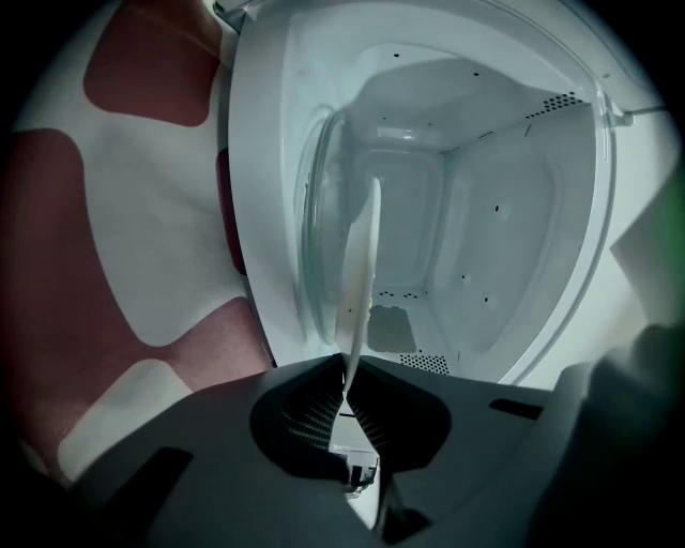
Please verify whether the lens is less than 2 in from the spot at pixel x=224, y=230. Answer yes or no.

No.

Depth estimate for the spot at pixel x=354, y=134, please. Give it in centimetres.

Approximately 19.5 cm.

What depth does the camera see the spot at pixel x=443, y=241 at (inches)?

The depth is 10.5 in.

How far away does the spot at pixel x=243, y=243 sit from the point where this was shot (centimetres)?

Looks like 7.4 cm.

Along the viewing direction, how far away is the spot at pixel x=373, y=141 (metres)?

0.222 m from the camera.

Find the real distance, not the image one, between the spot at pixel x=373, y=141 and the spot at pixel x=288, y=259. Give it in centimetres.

It comes to 26.8 cm.

